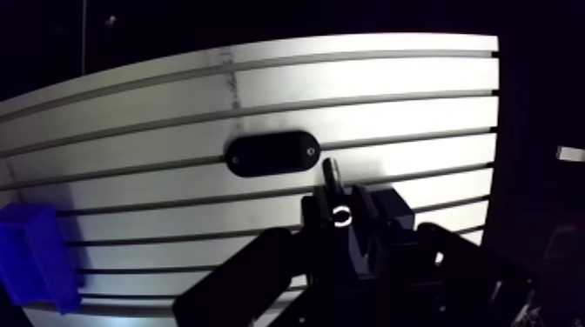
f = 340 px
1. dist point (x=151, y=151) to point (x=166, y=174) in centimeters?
My estimate is 3.2 cm.
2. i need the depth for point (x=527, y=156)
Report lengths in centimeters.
Close to 146.2 cm.
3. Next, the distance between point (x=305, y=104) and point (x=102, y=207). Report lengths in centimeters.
Just about 28.8 cm.
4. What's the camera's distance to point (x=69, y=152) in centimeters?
It's 36.3 cm away.
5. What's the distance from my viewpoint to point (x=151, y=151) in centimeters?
Estimated at 36.8 cm.
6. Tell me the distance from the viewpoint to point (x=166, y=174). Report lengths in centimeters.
Close to 38.0 cm.
